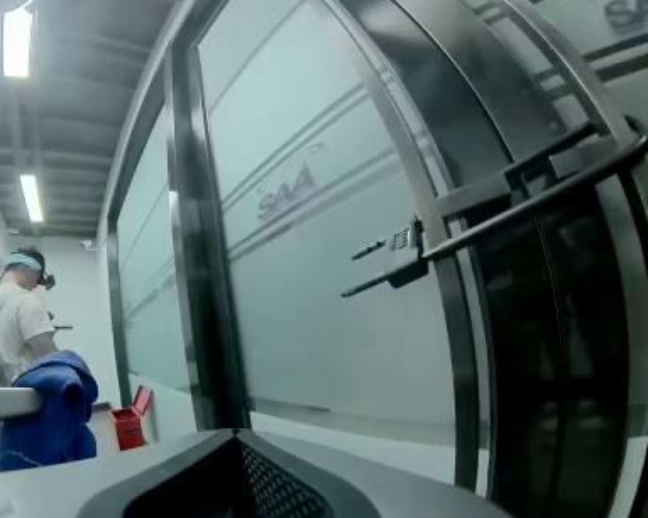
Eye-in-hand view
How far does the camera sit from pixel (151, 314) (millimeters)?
1116 millimeters
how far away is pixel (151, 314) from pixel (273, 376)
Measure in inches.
37.9 inches
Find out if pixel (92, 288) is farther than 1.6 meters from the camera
Yes
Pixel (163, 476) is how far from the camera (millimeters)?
47 millimeters
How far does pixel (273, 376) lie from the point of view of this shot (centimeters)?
55.8 centimeters
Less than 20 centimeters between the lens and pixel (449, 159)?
No
